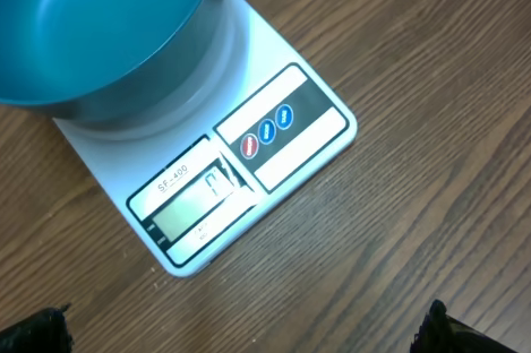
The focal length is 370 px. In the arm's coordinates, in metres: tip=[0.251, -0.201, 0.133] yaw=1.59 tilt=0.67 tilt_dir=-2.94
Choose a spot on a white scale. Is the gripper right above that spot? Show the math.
White scale: pixel (198, 164)
Spot straight below the gripper: (279, 299)
Gap right in the image: about -0.048 m
Gap up in the image: about 0.082 m
Image right, in the arm's axes = (cos(yaw), sin(yaw)) = (cos(1.59), sin(1.59)) = (-0.019, 1.000)
Image up, in the arm's axes = (-sin(yaw), cos(yaw)) = (-1.000, -0.019)
Move = gap right * image right + gap up * image up = -0.048 * (-0.019, 1.000) + 0.082 * (-1.000, -0.019) = (-0.081, -0.050) m
New position = tip + move = (0.251, -0.201) + (-0.081, -0.050) = (0.170, -0.251) m
Length of the move = sqrt((-0.081)^2 + (-0.050)^2) = 0.095 m
Lined up (within 0.02 m)? 0.095 >= 0.02, so no
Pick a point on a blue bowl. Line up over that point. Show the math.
Blue bowl: pixel (78, 58)
Spot straight below the gripper: (279, 299)
Gap right in the image: about -0.125 m
Gap up in the image: about 0.149 m
Image right, in the arm's axes = (cos(yaw), sin(yaw)) = (cos(1.59), sin(1.59)) = (-0.019, 1.000)
Image up, in the arm's axes = (-sin(yaw), cos(yaw)) = (-1.000, -0.019)
Move = gap right * image right + gap up * image up = -0.125 * (-0.019, 1.000) + 0.149 * (-1.000, -0.019) = (-0.147, -0.128) m
New position = tip + move = (0.251, -0.201) + (-0.147, -0.128) = (0.104, -0.329) m
Length of the move = sqrt((-0.147)^2 + (-0.128)^2) = 0.195 m
Lined up already (within 0.02 m)? 0.195 >= 0.02, so no
